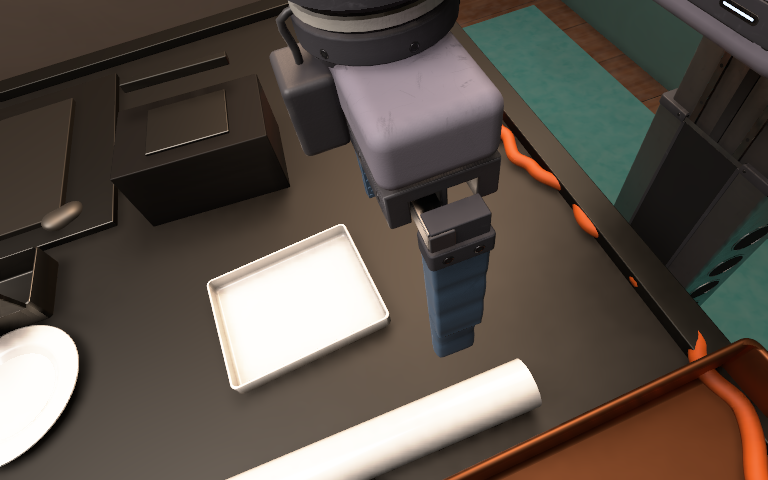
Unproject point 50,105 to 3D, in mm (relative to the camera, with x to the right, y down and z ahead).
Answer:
(-650, -262, 888)

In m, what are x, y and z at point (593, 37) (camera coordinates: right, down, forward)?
(0.926, -0.895, 2.012)

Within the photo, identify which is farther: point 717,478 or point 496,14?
point 496,14

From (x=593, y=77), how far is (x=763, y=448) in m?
1.750

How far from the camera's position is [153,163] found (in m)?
0.621

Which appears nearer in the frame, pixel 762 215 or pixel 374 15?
pixel 374 15

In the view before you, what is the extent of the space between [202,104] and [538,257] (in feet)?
1.723

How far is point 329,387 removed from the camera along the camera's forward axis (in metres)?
0.527

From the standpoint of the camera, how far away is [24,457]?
0.528m

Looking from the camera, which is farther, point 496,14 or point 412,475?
point 496,14

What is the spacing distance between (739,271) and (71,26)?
2580 millimetres

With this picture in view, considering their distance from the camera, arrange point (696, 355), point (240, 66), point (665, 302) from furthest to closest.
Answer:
1. point (240, 66)
2. point (665, 302)
3. point (696, 355)

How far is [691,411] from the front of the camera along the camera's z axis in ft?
1.500

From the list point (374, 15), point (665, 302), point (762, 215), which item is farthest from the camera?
point (762, 215)

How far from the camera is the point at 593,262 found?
1.878 feet

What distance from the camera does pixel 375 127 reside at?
0.471 ft

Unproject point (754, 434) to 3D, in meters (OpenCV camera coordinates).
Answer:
(0.343, 0.180, 0.421)

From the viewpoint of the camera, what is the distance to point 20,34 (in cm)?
184.7

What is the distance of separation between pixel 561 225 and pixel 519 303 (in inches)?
5.22

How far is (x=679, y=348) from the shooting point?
50.0cm

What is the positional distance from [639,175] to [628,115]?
105.7 centimetres

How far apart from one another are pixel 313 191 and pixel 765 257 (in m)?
1.377

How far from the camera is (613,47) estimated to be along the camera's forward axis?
195.6 cm
